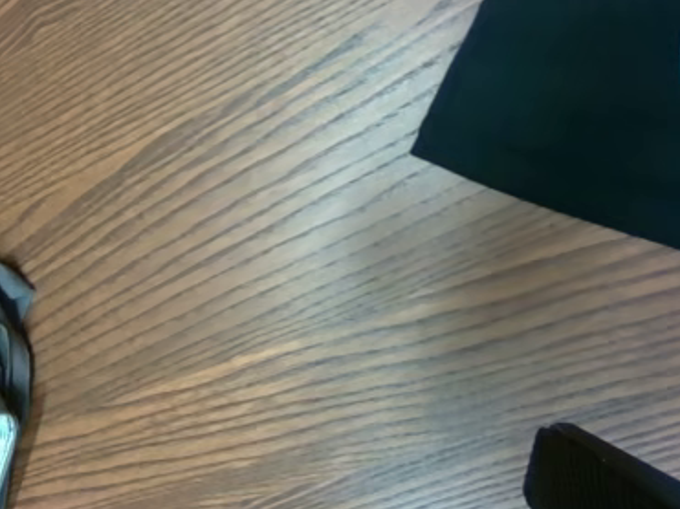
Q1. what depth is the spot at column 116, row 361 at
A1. In camera coordinates, the spot at column 116, row 361 has a depth of 31.6 cm.

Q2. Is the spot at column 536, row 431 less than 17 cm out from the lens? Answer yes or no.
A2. No.

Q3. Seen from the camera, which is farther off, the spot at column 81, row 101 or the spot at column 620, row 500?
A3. Of the pair the spot at column 81, row 101 and the spot at column 620, row 500, the one farther out is the spot at column 81, row 101.

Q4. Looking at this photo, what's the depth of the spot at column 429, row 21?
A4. From the lens, the spot at column 429, row 21 is about 26.4 cm away.

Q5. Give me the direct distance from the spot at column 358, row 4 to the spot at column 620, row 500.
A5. A string stretched from the spot at column 358, row 4 to the spot at column 620, row 500 would measure 23.8 cm.

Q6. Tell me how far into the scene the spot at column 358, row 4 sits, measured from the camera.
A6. The range from the camera to the spot at column 358, row 4 is 26.8 cm.

